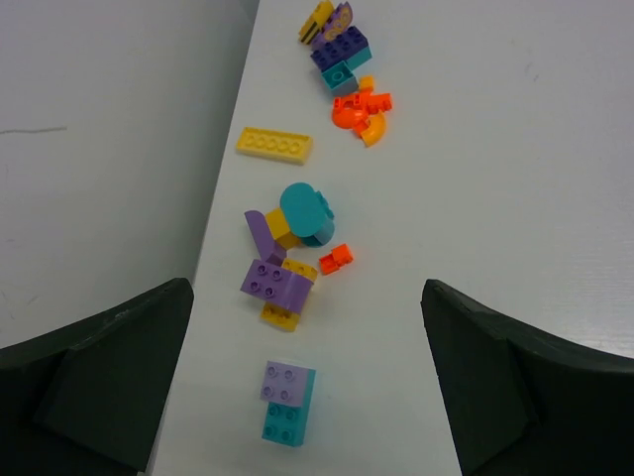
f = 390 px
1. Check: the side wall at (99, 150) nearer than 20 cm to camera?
No.
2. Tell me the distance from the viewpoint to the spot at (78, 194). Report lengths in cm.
39.7 cm.
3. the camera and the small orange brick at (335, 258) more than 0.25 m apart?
Yes.
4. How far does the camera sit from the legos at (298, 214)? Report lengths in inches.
14.8 in.
